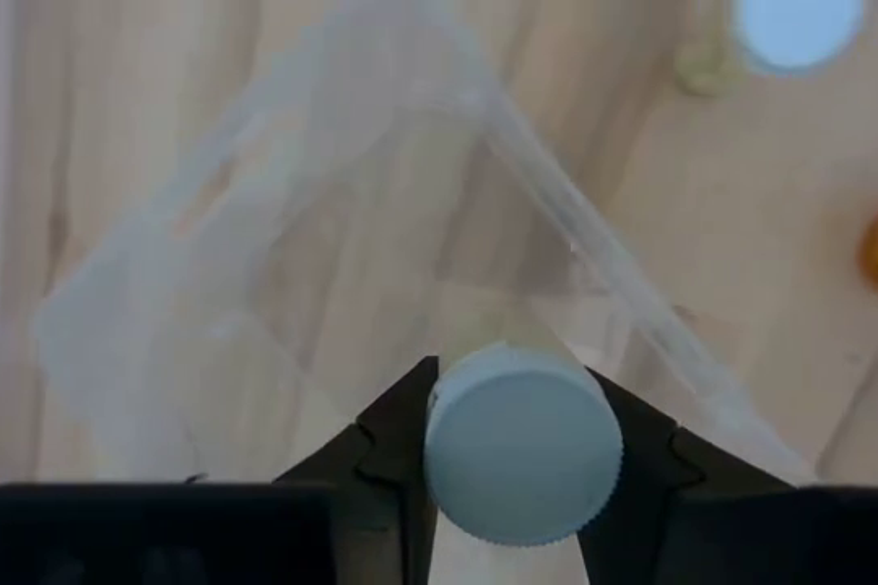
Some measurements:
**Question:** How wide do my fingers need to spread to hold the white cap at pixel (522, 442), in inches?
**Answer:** Around 1.0 inches

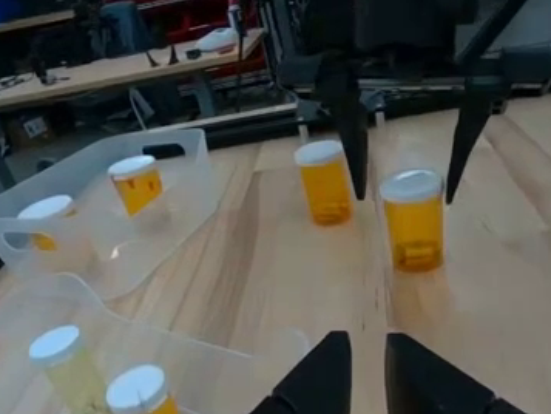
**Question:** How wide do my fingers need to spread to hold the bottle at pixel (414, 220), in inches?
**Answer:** Around 1.6 inches

